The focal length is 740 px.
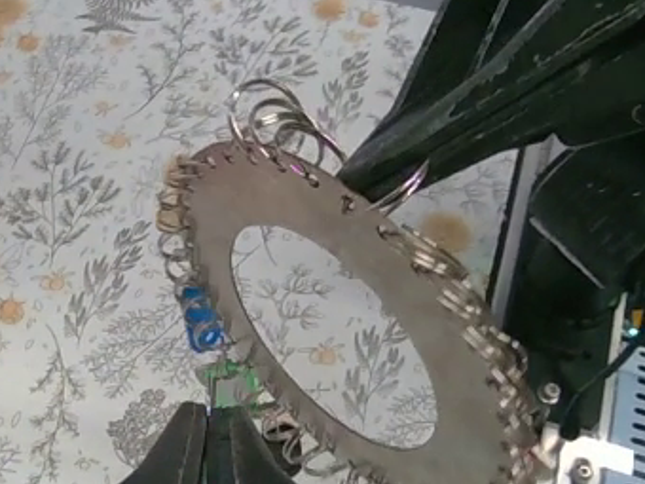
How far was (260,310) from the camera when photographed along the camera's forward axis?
0.523 meters

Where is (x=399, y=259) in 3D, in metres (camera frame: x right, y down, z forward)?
(0.017, 0.004, 0.177)

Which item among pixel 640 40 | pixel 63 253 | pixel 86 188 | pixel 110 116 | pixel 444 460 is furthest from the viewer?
pixel 110 116

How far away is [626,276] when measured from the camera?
1.444ft

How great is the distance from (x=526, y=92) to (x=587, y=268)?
30.4cm

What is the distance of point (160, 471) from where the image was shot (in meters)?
0.098

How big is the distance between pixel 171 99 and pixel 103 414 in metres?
0.284

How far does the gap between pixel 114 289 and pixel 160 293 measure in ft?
0.110

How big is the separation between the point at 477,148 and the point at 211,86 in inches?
19.51

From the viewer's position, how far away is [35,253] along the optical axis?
532 millimetres

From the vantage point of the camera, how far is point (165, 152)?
596 millimetres

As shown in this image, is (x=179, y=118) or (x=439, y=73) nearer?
(x=439, y=73)

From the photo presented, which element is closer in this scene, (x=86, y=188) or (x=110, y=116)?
(x=86, y=188)

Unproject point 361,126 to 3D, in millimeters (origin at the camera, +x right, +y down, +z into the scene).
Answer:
(30, -93, 629)

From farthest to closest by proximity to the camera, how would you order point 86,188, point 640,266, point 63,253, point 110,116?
point 110,116 → point 86,188 → point 63,253 → point 640,266

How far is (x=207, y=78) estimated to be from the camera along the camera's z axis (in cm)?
64.5

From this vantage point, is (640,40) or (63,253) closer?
(640,40)

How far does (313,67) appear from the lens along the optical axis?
66.3 centimetres

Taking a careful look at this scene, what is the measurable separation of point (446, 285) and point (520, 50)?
0.171 feet

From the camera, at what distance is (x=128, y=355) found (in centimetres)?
49.3

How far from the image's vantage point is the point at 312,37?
683mm

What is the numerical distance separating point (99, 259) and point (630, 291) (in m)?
0.352

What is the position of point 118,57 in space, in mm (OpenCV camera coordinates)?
(-180, -161, 651)
